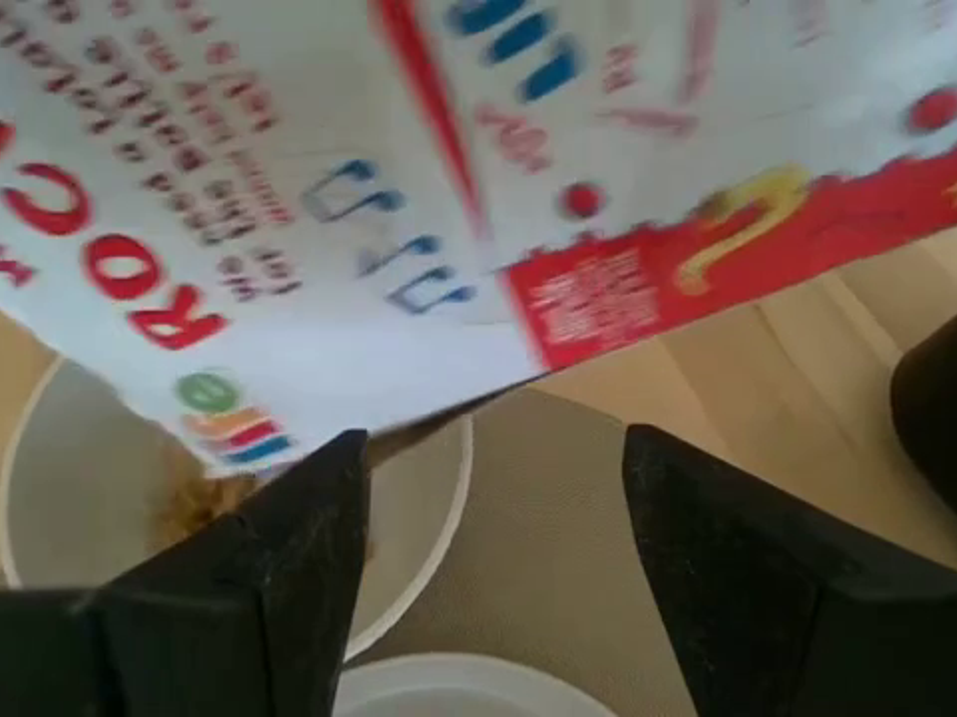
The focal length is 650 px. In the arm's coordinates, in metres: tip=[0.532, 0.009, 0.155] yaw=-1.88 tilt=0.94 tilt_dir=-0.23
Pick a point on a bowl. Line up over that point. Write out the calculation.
Bowl: pixel (72, 520)
Spot straight below the gripper: (504, 639)
Gap right in the picture ≈ -0.146 m
Gap up in the picture ≈ 0.031 m
Picture right, in the arm's axes = (cos(yaw), sin(yaw)) = (cos(-1.88), sin(-1.88)) = (-0.304, -0.953)
Picture up, in the arm's axes = (-sin(yaw), cos(yaw)) = (0.953, -0.304)
Move = gap right · picture right + gap up · picture up = -0.146 · (-0.304, -0.953) + 0.031 · (0.953, -0.304) = (0.074, 0.130) m
Goal = tip + move = (0.532, 0.009) + (0.074, 0.130) = (0.606, 0.139) m
Length of the move = √(0.074² + 0.130²) = 0.150 m
Lined up to begin with (within 0.02 m)? 0.150 ≥ 0.02, so no
